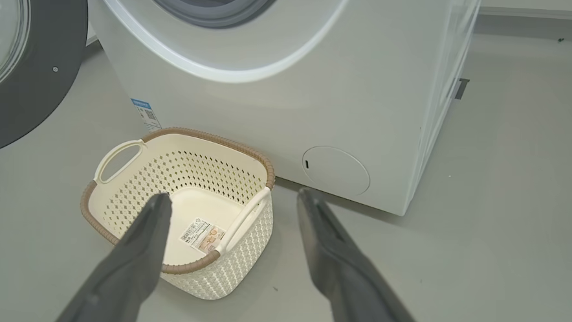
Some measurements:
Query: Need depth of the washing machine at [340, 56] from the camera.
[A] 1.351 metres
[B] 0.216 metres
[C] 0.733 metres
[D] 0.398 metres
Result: [D]
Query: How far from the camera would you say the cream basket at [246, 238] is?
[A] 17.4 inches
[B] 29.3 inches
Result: [A]
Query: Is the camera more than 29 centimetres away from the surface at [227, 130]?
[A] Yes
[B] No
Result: [A]
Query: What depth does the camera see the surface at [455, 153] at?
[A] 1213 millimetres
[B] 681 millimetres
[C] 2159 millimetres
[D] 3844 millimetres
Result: [B]
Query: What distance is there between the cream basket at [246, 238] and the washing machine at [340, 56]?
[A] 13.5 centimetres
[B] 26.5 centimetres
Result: [B]
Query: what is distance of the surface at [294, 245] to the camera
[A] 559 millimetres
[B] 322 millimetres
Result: [A]
